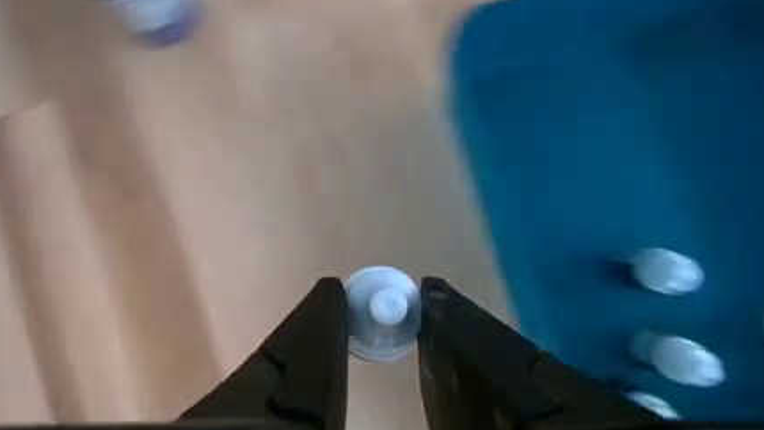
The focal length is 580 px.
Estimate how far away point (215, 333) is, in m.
0.28
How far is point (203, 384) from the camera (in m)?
0.28
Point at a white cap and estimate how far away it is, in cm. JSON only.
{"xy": [667, 272], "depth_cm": 23.5}
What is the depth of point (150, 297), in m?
0.28
